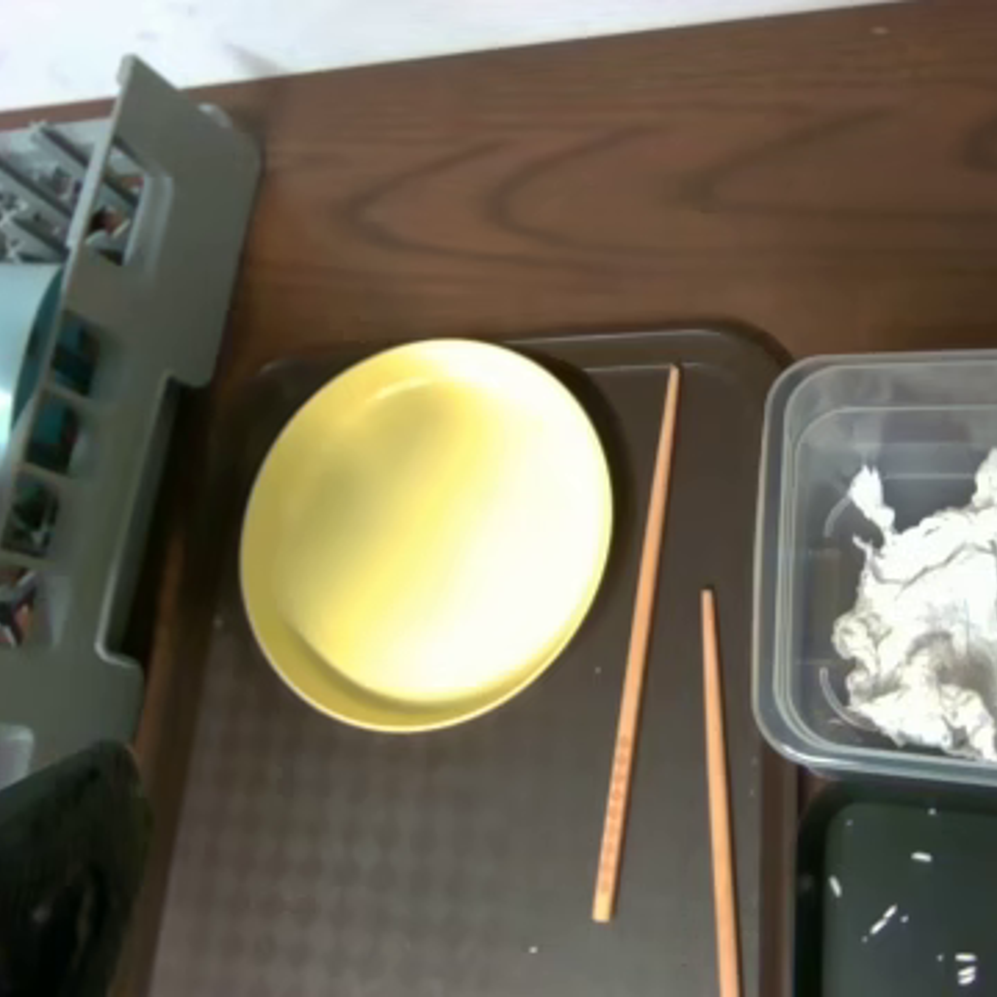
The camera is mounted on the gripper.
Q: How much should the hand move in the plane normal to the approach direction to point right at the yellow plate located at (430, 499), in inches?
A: To center the yellow plate located at (430, 499) on the tool axis, the gripper moves 2.9 in left and 4.4 in down.
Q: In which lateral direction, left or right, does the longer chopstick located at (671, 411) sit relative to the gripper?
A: Right.
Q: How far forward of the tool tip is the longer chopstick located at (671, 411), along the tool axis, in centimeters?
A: 32.1 cm in the pointing direction.
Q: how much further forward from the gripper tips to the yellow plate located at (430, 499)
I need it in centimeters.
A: I'd say 32.4 cm.
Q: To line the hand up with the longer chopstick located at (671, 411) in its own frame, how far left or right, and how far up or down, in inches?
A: The gripper should go 1.6 in right and 2.6 in down.
